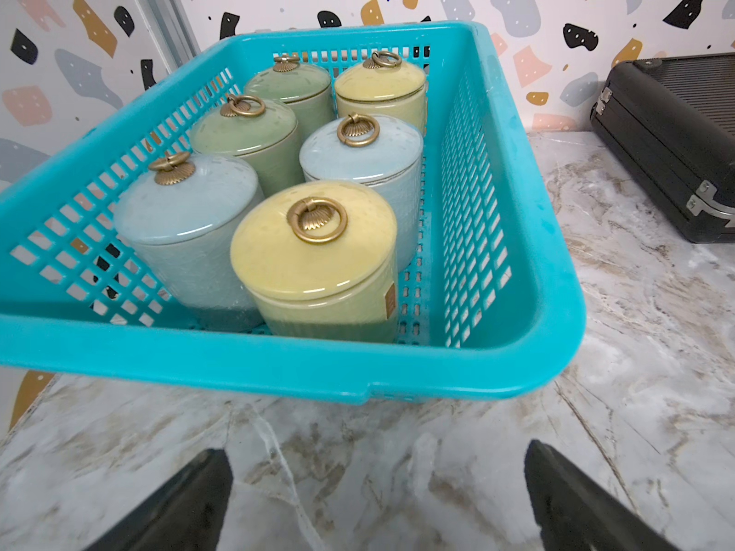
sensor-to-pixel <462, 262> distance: 18.5 cm.
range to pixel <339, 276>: 12.6 cm.
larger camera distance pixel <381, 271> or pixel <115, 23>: Pixel <115, 23>.
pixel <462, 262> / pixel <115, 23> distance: 45.1 cm.
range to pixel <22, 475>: 18.1 cm.
